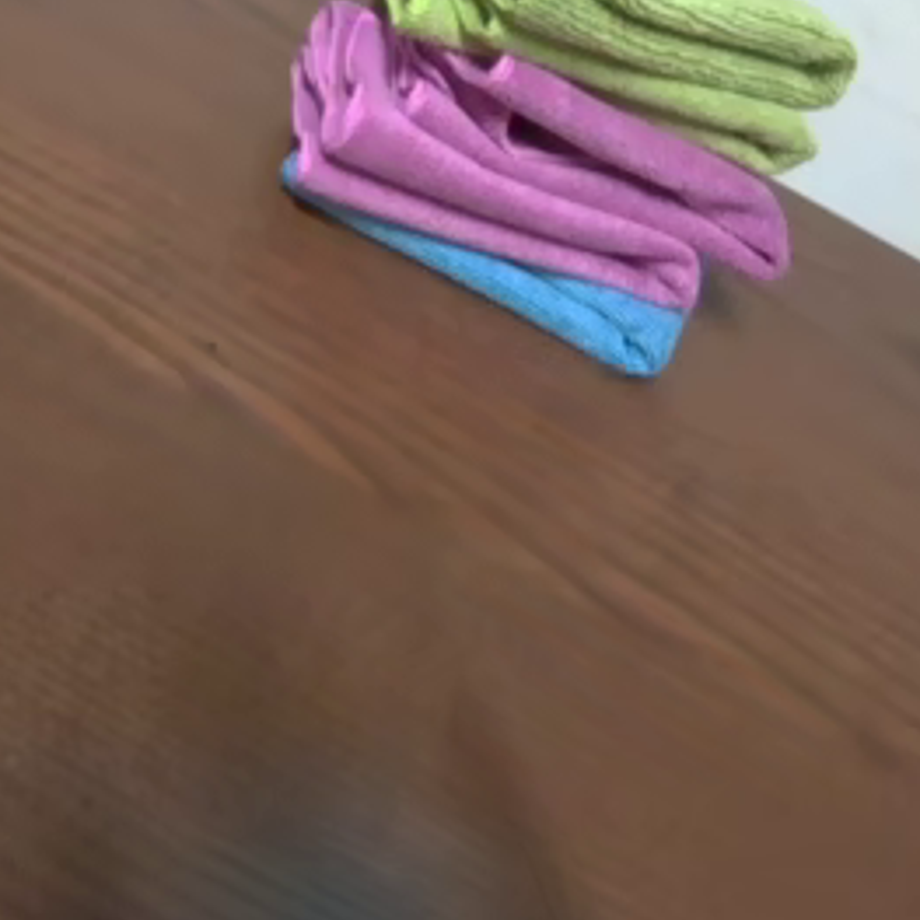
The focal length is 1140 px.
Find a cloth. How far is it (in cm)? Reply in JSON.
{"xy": [592, 316], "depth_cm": 41.3}
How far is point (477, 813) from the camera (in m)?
0.264
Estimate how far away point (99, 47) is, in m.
0.437
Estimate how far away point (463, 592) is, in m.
0.310
